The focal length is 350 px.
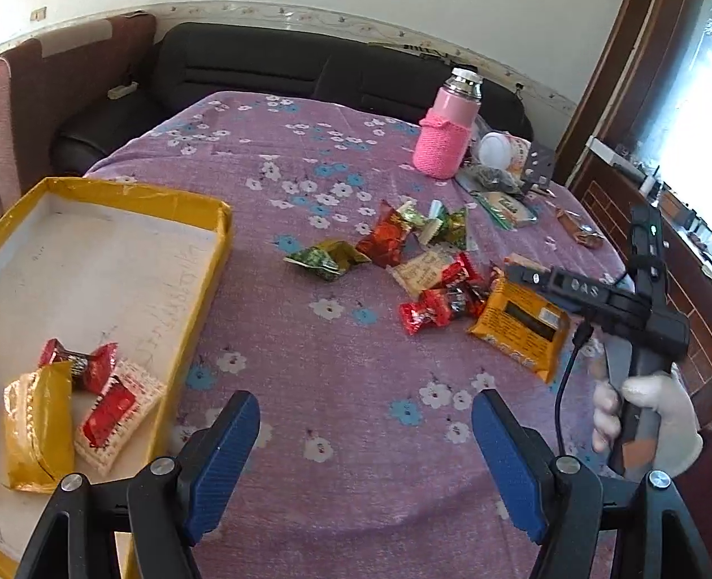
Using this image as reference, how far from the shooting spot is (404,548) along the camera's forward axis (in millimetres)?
164

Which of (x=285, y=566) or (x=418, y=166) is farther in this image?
(x=418, y=166)

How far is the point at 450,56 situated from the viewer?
143.2 centimetres

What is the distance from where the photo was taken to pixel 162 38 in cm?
126.1

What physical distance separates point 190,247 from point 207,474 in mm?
258

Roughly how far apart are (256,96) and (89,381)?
68.4 centimetres

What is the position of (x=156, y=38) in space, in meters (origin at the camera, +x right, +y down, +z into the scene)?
(-1.059, -1.337, 1.251)

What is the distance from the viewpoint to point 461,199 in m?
0.505

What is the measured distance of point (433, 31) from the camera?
1356 millimetres

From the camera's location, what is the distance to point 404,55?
1.346m

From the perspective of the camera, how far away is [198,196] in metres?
0.285

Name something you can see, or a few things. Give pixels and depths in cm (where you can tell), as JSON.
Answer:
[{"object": "yellow cracker pack", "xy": [37, 427]}, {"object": "pink knit-covered flask", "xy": [444, 134], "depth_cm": 49.3}, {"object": "wooden cabinet", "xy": [691, 294]}, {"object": "black sofa", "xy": [269, 68], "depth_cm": 128.1}, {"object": "brown armchair", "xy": [43, 94]}, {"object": "yellow tray", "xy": [98, 193], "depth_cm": 26.7}]

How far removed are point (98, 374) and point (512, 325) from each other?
33.8 centimetres

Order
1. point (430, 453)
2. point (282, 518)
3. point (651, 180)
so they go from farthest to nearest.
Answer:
point (651, 180) → point (430, 453) → point (282, 518)

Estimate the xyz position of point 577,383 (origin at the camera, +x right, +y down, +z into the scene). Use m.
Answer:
(0.231, 0.096, 0.301)

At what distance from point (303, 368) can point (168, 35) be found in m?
1.758

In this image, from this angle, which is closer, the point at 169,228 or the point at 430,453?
the point at 430,453

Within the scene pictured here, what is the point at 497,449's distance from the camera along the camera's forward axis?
9.1cm
